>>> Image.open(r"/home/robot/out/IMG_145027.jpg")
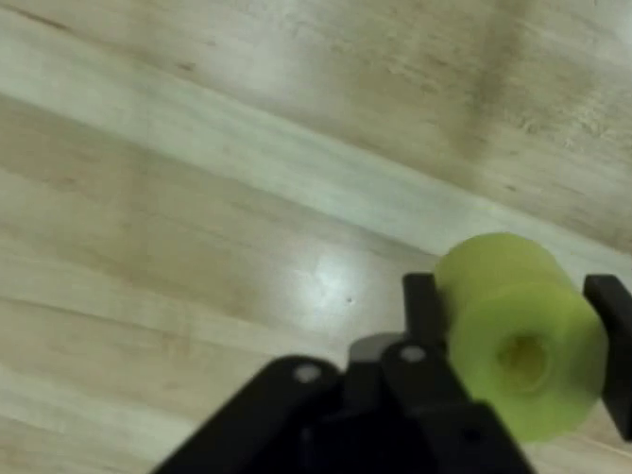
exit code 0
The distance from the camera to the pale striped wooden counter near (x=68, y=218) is 24.8 centimetres.
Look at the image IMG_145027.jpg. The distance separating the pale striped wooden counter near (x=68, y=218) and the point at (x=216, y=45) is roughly 8.1 centimetres.
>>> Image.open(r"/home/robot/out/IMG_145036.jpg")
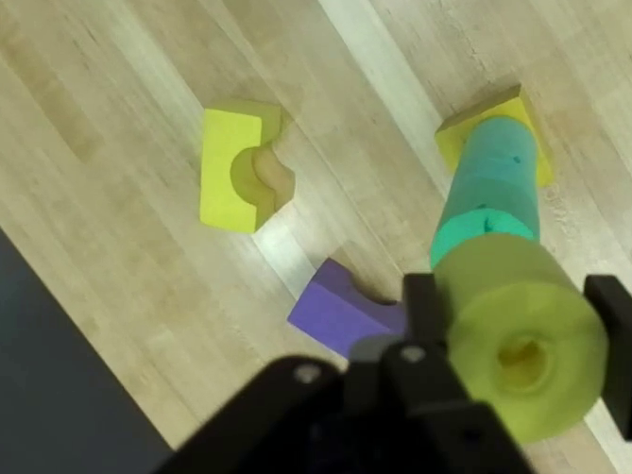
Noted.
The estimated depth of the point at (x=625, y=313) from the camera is 13.9 centimetres.
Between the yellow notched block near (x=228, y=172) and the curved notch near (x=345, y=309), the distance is 11.2 centimetres.
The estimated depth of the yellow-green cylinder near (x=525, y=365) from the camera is 14.8 centimetres.
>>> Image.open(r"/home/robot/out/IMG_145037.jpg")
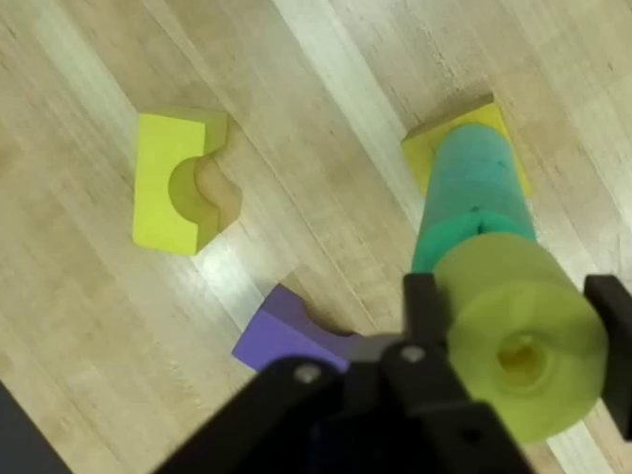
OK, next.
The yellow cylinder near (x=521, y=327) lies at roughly 14.2 centimetres from the camera.
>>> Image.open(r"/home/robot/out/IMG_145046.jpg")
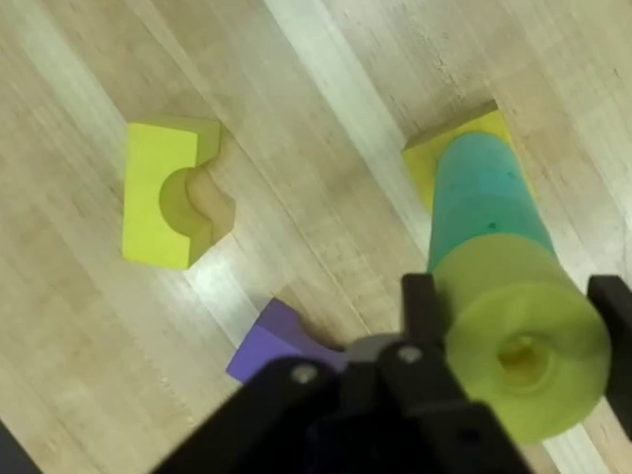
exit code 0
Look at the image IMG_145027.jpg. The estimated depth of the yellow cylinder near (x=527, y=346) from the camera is 14.4 centimetres.
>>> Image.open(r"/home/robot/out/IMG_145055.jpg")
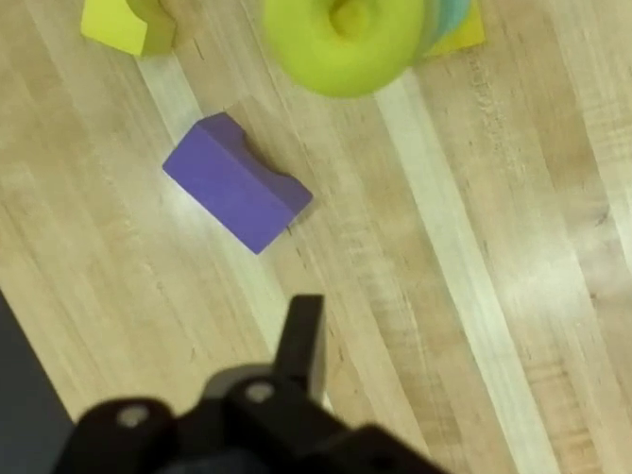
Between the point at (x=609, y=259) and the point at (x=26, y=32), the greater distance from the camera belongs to the point at (x=26, y=32).
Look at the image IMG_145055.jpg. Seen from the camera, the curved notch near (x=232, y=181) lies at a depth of 39.9 centimetres.
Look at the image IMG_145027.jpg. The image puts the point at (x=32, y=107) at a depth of 23.3 centimetres.
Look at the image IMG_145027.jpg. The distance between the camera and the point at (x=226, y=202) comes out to 24.0 centimetres.
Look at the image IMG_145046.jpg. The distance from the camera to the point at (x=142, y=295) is 43.8 centimetres.
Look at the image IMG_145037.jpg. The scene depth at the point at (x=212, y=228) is 41.7 centimetres.
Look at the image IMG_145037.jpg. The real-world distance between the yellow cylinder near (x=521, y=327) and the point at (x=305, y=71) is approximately 27.7 centimetres.
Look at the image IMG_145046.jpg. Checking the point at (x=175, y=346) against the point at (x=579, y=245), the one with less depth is the point at (x=579, y=245).
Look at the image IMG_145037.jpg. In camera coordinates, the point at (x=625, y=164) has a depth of 36.3 centimetres.
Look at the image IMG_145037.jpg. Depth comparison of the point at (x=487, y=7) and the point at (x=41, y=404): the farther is the point at (x=41, y=404).
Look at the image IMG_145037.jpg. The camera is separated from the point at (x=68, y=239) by 45.9 centimetres.
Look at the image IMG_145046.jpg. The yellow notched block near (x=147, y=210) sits 37.7 centimetres from the camera.
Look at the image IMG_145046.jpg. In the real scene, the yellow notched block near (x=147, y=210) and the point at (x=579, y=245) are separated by 23.4 centimetres, point to point.
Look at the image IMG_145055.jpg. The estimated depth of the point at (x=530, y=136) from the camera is 38.2 centimetres.
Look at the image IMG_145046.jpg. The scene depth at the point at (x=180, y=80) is 39.3 centimetres.
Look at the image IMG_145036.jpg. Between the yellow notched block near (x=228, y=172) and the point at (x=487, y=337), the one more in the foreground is the point at (x=487, y=337).
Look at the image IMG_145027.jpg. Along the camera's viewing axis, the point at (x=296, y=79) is 22.0 centimetres out.
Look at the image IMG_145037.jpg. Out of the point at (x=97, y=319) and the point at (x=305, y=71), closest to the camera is the point at (x=305, y=71).
